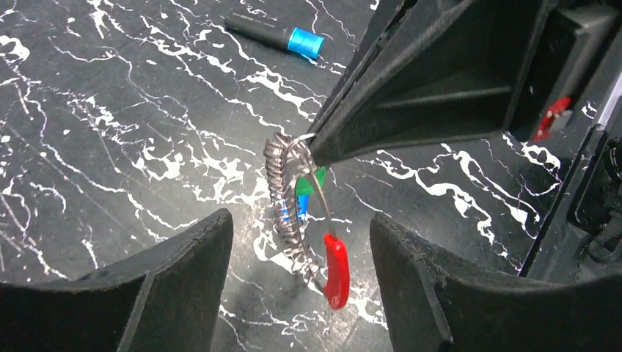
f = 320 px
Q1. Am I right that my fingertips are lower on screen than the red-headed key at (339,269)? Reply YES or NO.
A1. NO.

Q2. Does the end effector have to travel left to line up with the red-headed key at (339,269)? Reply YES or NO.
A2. NO.

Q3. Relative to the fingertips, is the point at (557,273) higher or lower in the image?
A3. Lower.

